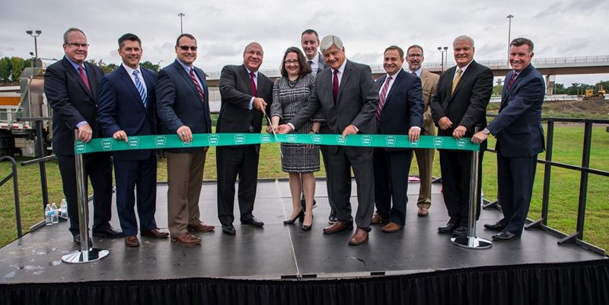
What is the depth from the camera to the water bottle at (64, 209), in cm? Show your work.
Opposite edges: (63, 198), (63, 219)
True span across the view ~ 24.1 cm
Span in the image = 219 - 198 = 21 px
Focal length ~ 410 px
Depth = focal length * true span / span in the image = 410 * 24.1 / 21 = 470.5 cm
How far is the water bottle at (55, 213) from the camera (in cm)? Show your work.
Opposite edges: (54, 202), (55, 223)
True span across the view ~ 22.8 cm
Span in the image = sqrt((55 - 54)**2 + (223 - 202)**2) = 21 px
Depth = focal length * true span / span in the image = 410 * 22.8 / 21 = 445.1 cm
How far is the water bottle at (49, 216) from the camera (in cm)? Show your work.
Opposite edges: (48, 203), (48, 225)
True span across the view ~ 23.4 cm
Span in the image = 225 - 203 = 22 px
Depth = focal length * true span / span in the image = 410 * 23.4 / 22 = 436.1 cm
